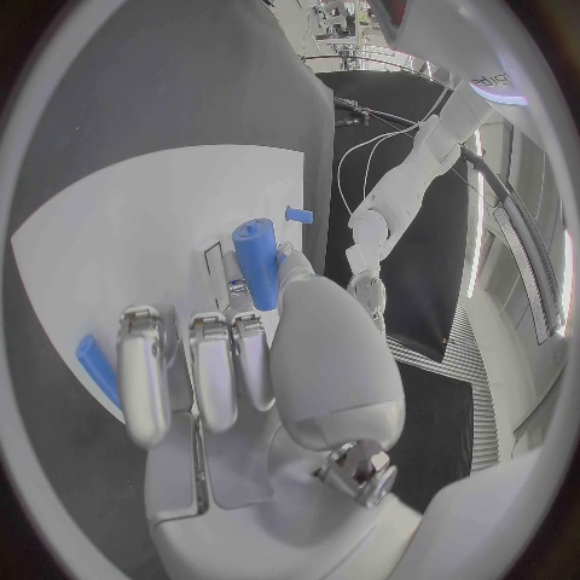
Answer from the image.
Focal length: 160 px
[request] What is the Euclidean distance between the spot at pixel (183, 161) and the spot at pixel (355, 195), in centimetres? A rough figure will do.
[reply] 87
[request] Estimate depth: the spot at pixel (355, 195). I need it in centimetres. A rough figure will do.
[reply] 76
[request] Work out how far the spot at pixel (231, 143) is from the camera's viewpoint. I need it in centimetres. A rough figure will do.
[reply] 13
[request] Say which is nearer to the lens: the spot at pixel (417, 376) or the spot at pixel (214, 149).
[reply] spot at pixel (214, 149)
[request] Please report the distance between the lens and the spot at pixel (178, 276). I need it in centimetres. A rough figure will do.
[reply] 11
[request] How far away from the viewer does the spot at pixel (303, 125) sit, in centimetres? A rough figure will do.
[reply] 27
